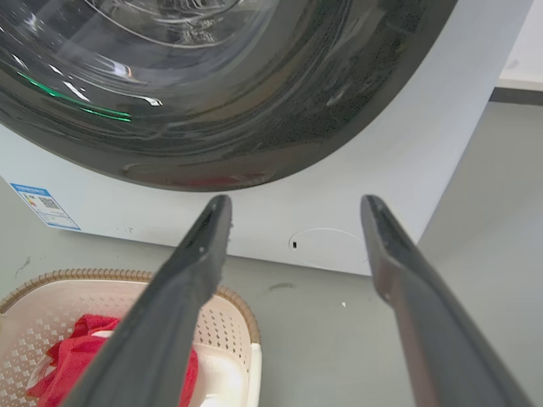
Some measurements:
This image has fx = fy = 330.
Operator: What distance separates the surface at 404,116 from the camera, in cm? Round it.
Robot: The camera is 28 centimeters from the surface at 404,116.
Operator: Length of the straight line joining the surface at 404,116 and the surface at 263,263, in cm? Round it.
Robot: Straight line: 36 centimeters.
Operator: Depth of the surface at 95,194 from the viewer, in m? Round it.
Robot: Around 0.50 meters.
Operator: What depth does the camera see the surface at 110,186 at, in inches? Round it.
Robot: Depth: 19 inches.
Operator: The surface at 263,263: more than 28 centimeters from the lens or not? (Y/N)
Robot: Y
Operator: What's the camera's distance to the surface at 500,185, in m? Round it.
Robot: Around 0.65 meters.
